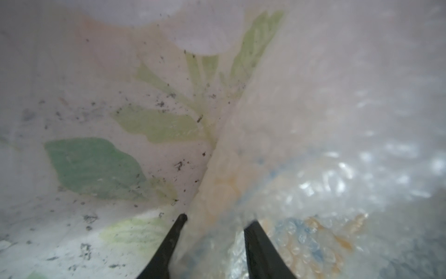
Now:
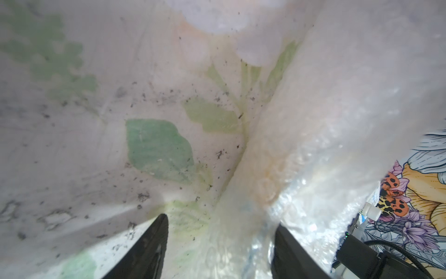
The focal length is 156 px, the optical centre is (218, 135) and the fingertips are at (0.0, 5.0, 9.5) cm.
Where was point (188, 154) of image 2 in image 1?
[136, 170]
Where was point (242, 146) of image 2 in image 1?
[210, 153]
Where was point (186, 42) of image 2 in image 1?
[98, 43]
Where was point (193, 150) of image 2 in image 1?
[141, 164]
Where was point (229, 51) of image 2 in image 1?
[163, 43]
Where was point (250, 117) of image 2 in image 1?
[214, 119]
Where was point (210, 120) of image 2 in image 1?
[156, 129]
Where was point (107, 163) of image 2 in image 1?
[36, 189]
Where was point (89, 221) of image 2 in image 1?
[33, 246]
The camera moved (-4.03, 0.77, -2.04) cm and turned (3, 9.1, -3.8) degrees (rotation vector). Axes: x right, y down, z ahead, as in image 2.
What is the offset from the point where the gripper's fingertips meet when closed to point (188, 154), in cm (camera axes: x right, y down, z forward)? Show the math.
Same point in image 1: (136, 170)
Lens distortion: small
With the camera's turn undone = (136, 170) rotated by (-3, -9.1, 3.8) degrees = (97, 176)
Disparity in x = 97 - 188 = -91 px
Pixels from centre = 97 - 218 = -121 px
Depth = (focal length * move right - pixels from centre * move ahead) / disparity = (156 * (-4.03) - (-121) * (-2.04)) / (-91) = (-628.68 - 246.84) / (-91) = -875.52 / (-91) = 9.6 cm
Right of the camera = (x - centre x) * depth / focal length = (188 - 218) * 9.6 / 156 = -1.8 cm
Down from the camera = (y - centre y) * depth / focal length = (154 - 135) * 9.6 / 156 = 1.2 cm
Offset = (right, down, depth) - fingertips = (-1.8, 1.2, 9.6) - (0.0, 5.0, 9.5) = (-1.8, -3.8, 0.1) cm
Between the fingers? no
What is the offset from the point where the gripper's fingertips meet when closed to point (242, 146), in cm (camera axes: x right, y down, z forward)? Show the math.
Same point in image 1: (210, 153)
Lens distortion: small
With the camera's turn undone = (210, 153) rotated by (-3, -9.1, 3.8) degrees = (183, 160)
Disparity in x = 183 - 242 = -59 px
Pixels from centre = 183 - 218 = -35 px
Depth = (focal length * move right - pixels from centre * move ahead) / disparity = (156 * (-4.03) - (-35) * (-2.04)) / (-59) = (-628.68 - 71.4) / (-59) = -700.08 / (-59) = 11.9 cm
Right of the camera = (x - centre x) * depth / focal length = (242 - 218) * 11.9 / 156 = 1.8 cm
Down from the camera = (y - centre y) * depth / focal length = (146 - 135) * 11.9 / 156 = 0.8 cm
Offset = (right, down, depth) - fingertips = (1.8, 0.8, 11.9) - (0.0, 5.0, 9.5) = (1.8, -4.2, 2.4) cm
Between the fingers? no
